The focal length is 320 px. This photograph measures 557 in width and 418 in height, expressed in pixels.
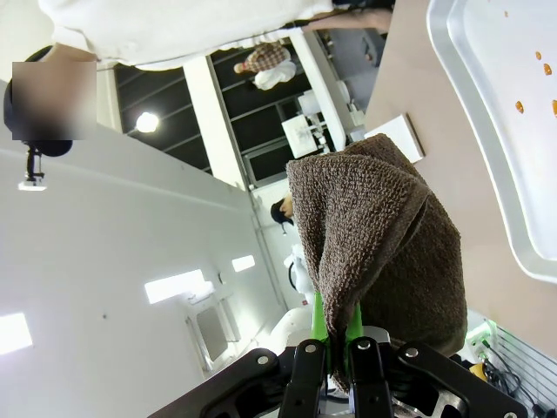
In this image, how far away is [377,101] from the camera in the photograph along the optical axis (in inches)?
31.77

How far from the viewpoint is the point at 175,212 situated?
331.7cm

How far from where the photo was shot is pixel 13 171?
1.43 meters

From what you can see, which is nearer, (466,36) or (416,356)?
(416,356)

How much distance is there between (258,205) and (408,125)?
5.23 metres

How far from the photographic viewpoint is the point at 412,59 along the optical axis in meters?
0.48

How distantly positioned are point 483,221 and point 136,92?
649.5 centimetres

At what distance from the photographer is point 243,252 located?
4.90 m

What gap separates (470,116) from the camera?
1.084 ft

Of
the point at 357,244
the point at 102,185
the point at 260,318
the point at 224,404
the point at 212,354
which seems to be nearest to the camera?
the point at 224,404

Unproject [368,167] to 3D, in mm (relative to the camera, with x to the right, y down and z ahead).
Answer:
(38, -20, 122)

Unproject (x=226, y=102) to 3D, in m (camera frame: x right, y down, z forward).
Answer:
(-0.914, -2.241, 5.814)

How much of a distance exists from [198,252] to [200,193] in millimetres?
969

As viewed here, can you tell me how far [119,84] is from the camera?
18.123ft

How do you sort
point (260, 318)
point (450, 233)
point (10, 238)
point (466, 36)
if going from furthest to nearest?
point (260, 318) → point (10, 238) → point (466, 36) → point (450, 233)

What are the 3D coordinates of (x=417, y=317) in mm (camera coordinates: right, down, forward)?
(71, 49, 141)

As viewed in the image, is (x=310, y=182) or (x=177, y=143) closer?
(x=310, y=182)

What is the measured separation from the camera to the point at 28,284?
133.5 centimetres

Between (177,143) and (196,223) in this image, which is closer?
(196,223)

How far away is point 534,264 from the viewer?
28.1 cm

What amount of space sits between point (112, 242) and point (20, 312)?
1.03 meters

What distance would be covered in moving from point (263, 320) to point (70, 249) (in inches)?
129.09

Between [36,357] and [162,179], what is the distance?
2366 mm
